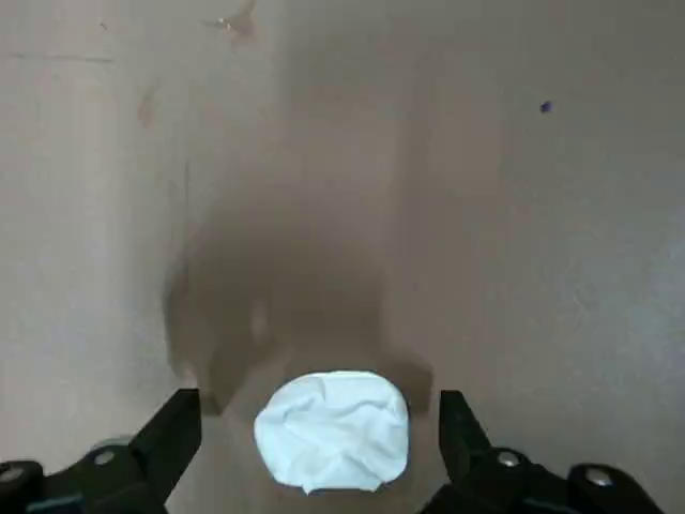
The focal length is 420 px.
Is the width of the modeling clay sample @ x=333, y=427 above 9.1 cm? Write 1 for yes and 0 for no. 0
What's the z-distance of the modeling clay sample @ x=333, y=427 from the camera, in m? Around 0.134 m
